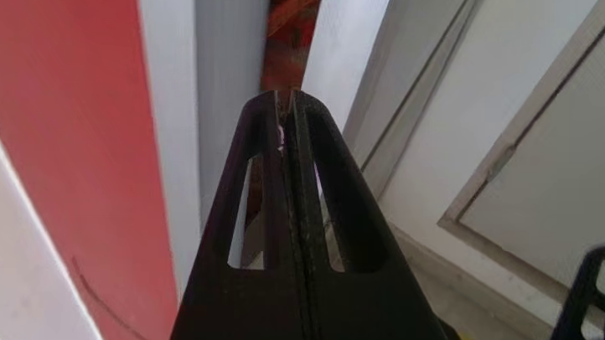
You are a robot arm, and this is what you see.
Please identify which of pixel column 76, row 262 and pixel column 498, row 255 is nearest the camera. pixel column 76, row 262
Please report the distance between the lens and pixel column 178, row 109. approximately 7.4 in
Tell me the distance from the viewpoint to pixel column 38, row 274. approximately 18.9 in
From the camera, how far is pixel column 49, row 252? approximately 18.6 in
